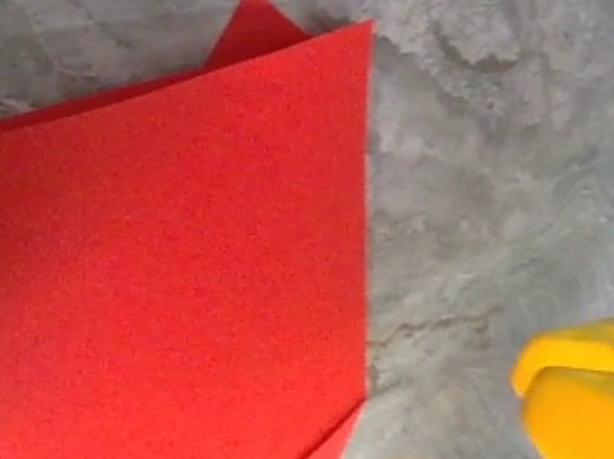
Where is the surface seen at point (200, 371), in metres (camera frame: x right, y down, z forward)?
(-0.021, 0.028, 0.156)

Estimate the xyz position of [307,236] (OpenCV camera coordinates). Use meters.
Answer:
(0.000, 0.001, 0.169)

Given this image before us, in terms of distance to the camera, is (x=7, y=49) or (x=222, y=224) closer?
(x=7, y=49)

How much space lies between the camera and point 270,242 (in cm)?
16.1

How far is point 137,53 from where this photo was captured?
0.132m

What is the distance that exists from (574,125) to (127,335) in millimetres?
168

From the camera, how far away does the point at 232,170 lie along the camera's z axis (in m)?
0.148

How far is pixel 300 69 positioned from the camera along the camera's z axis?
0.153 m

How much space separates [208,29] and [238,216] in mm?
36

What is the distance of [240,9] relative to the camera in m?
0.144

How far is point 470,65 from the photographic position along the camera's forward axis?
0.201 metres

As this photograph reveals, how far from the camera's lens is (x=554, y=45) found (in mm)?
229

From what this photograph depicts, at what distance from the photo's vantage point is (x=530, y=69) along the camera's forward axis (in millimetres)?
222

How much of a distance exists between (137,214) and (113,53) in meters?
0.027

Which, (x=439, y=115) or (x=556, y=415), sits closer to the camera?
(x=556, y=415)

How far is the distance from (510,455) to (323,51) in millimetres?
183

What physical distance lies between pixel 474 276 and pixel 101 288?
127 mm

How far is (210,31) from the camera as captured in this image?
14.1cm

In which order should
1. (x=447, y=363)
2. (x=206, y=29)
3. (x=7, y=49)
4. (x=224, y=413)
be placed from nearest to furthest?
(x=7, y=49), (x=206, y=29), (x=224, y=413), (x=447, y=363)

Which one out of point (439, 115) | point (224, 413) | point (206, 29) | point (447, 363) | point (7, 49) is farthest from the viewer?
point (447, 363)

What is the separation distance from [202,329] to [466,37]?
100mm

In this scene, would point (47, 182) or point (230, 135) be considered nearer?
point (47, 182)

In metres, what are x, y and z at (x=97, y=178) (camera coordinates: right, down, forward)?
(-0.034, -0.008, 0.127)
